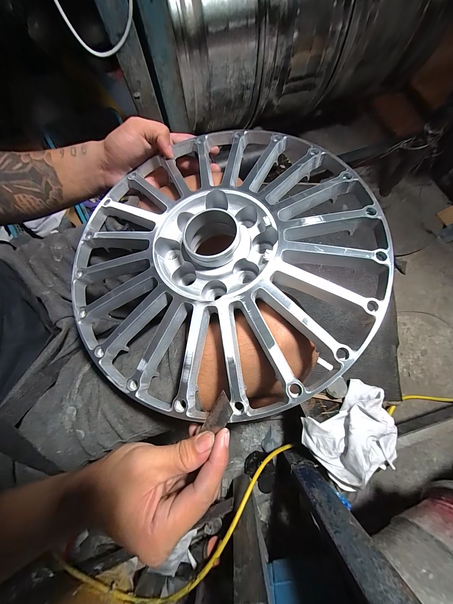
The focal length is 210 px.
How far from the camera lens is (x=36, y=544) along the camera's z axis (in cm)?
17.8

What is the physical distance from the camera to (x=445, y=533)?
0.955 feet

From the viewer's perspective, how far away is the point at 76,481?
177 millimetres

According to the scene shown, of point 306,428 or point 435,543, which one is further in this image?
point 306,428

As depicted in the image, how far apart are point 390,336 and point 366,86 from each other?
2.862ft

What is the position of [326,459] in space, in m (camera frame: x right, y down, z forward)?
(0.214, 0.337, 0.441)

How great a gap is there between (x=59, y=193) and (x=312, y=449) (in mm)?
669

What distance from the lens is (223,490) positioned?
1.908 ft

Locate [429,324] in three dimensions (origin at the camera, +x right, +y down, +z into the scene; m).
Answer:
(0.688, 0.076, 0.700)

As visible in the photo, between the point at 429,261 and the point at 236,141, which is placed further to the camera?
the point at 429,261

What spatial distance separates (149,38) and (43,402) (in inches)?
23.24

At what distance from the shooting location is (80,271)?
262mm

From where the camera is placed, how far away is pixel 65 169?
0.284m

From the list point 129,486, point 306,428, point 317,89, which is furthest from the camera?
point 317,89

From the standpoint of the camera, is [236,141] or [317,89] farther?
[317,89]

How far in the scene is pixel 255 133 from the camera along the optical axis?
287mm

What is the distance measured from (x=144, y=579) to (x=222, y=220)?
736mm

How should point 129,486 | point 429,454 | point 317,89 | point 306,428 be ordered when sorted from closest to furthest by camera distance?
point 129,486, point 306,428, point 429,454, point 317,89

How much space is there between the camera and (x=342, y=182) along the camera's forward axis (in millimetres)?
239

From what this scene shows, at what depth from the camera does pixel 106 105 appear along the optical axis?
0.798 metres

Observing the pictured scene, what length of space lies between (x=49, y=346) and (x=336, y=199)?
16.54 inches

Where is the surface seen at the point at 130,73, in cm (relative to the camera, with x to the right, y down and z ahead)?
(-17.5, -41.8, 37.8)

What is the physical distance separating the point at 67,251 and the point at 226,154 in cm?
28.1
